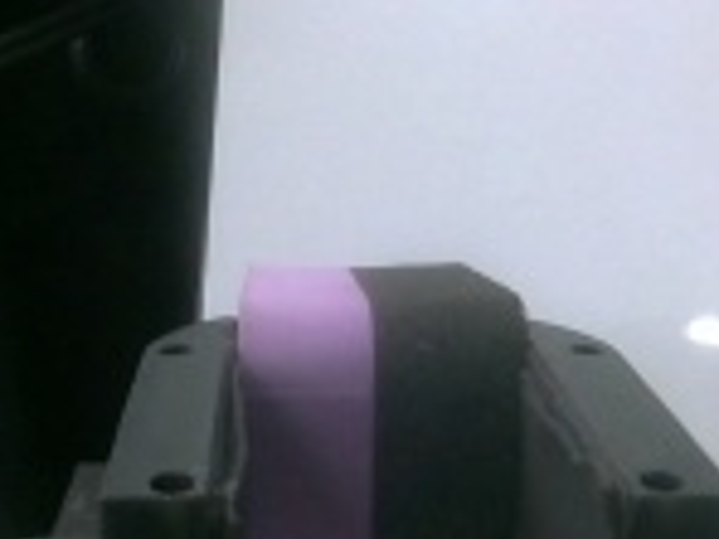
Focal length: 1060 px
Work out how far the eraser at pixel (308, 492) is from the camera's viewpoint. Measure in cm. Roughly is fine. 9 cm
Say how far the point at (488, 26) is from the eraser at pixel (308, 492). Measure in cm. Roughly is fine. 19 cm
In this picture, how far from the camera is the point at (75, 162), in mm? 1447 mm
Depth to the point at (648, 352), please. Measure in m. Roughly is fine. 0.21 m
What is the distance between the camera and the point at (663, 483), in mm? 77 mm
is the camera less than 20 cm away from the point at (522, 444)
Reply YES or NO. YES
